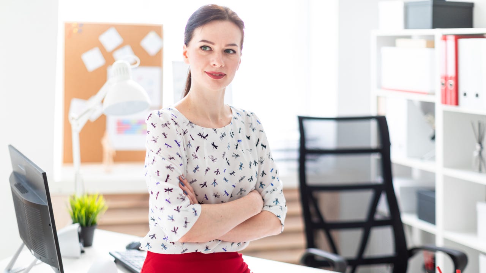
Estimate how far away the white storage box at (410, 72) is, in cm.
273.4
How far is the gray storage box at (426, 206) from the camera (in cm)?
269.5
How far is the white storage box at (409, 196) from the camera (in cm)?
292.4
